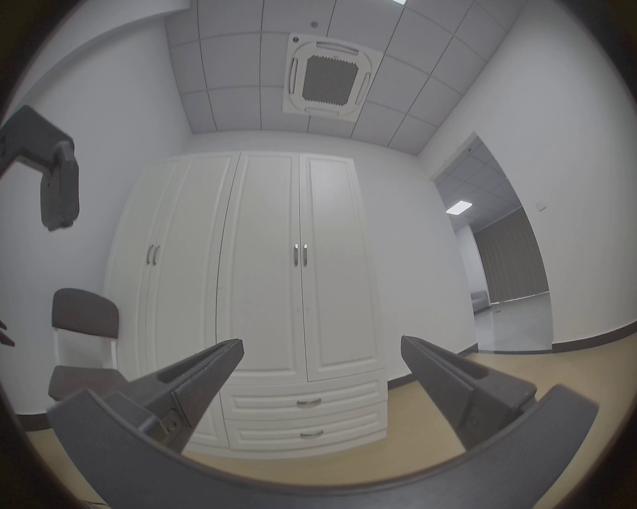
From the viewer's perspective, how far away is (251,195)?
0.91 metres

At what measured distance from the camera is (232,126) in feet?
5.70

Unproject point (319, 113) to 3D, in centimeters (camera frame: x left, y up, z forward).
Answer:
(-1.6, 169.9, 171.5)

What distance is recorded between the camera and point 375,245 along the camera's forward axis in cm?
156.6

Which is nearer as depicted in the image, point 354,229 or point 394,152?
point 354,229

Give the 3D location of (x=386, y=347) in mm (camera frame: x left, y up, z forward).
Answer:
(-568, -784, 1280)

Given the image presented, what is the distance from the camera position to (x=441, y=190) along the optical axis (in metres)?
3.12

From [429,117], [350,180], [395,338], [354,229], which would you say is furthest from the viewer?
[429,117]

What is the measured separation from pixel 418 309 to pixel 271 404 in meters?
1.45

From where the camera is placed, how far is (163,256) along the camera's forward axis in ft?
2.29

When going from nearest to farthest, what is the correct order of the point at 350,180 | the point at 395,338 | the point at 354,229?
the point at 354,229, the point at 350,180, the point at 395,338

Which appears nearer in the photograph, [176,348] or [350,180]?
[176,348]

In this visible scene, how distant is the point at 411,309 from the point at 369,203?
1133 millimetres

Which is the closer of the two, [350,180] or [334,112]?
[350,180]

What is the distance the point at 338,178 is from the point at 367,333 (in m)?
0.93

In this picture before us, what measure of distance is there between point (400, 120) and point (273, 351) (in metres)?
2.80

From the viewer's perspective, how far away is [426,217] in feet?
6.14

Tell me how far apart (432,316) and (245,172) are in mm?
2005

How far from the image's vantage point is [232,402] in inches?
22.21

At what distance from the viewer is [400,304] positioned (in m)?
1.43

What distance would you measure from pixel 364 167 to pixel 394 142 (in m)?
0.87

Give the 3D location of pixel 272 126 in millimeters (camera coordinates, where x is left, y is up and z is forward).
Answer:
(582, 1641, 1851)

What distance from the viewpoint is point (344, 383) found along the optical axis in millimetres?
682
